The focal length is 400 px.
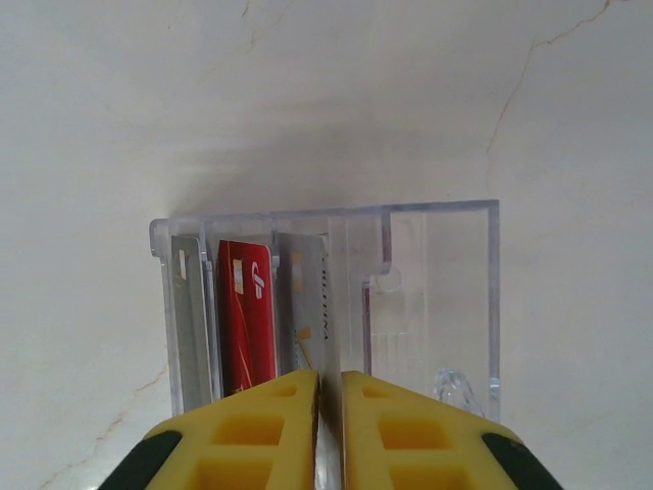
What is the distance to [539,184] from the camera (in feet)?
0.573

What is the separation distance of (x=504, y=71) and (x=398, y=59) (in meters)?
0.046

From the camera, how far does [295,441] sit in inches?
2.43

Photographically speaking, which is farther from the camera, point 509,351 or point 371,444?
point 509,351

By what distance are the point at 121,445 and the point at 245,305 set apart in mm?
115

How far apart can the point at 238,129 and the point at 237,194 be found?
28 millimetres

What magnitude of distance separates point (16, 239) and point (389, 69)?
17.6 centimetres

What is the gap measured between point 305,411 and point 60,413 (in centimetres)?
16.5

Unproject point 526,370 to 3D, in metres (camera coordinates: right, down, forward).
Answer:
(0.092, 0.057, 0.182)

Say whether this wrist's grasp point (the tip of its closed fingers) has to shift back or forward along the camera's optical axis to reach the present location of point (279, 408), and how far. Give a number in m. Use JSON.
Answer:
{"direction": "back", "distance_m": 0.022}

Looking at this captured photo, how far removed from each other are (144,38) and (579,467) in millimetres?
273

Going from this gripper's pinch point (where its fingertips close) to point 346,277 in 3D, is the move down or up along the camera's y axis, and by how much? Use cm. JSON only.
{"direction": "up", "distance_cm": 2.0}

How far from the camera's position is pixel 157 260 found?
0.571 ft

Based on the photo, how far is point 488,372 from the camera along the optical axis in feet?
0.595

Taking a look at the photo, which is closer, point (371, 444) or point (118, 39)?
point (371, 444)

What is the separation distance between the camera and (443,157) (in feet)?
0.568

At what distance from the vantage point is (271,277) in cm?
11.1

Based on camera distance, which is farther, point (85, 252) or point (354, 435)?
point (85, 252)

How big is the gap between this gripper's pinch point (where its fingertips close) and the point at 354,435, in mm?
31

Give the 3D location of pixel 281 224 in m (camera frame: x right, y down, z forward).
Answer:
(-0.019, -0.009, 0.173)

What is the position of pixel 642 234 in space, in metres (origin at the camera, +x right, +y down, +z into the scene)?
(0.142, -0.005, 0.177)

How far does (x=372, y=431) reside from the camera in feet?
0.211

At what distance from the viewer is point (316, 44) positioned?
0.168 metres

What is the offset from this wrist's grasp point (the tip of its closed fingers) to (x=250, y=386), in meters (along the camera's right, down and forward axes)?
(-0.024, 0.009, 0.028)

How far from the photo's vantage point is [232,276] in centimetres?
12.9
